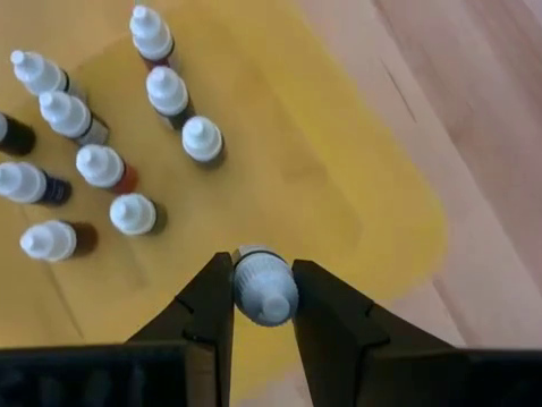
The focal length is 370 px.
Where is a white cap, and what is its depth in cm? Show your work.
Pixel: (263, 270)
Endpoints: (266, 248), (266, 325)
Apparent span = 325 - 248 = 77 px
True span ≈ 2.1 cm
Distance = focal length * true span / apparent span = 370 * 2.1 / 77 = 10.1 cm
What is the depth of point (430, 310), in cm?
18.8
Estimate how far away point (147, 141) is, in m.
0.199
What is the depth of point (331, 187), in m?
0.194
